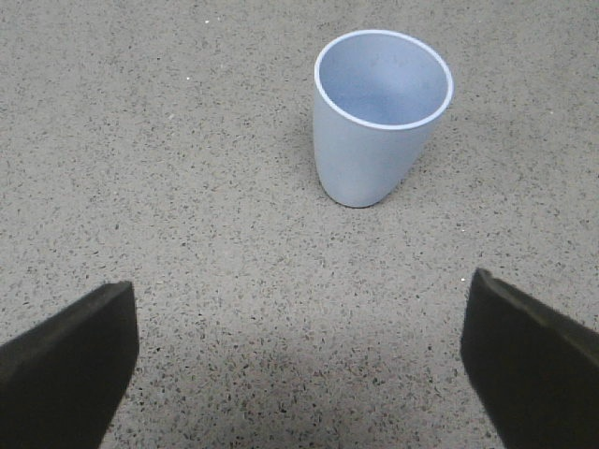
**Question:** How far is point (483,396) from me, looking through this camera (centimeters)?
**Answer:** 9.3cm.

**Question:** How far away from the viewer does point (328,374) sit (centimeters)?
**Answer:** 27.6cm.

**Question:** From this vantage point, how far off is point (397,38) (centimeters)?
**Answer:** 27.9cm.

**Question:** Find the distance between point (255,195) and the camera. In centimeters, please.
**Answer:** 33.9cm.

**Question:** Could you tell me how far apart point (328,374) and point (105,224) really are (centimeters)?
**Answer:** 18.1cm.

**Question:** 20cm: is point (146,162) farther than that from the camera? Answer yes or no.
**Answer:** Yes.

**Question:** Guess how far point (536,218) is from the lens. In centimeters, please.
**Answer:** 34.0cm.

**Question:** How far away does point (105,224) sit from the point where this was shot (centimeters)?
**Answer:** 31.9cm.

